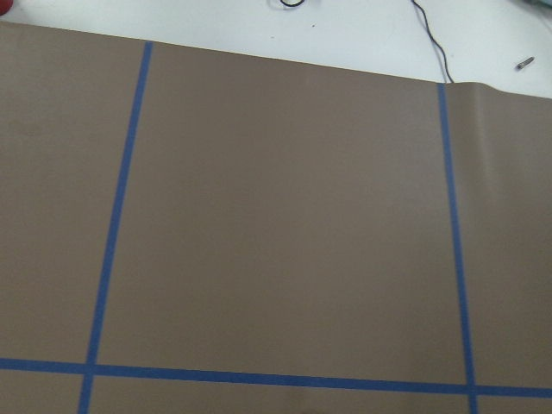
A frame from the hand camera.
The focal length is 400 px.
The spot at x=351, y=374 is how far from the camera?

Around 42.2 cm

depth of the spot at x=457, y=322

Around 45.3 cm

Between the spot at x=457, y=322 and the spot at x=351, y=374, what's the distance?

Around 13.7 cm

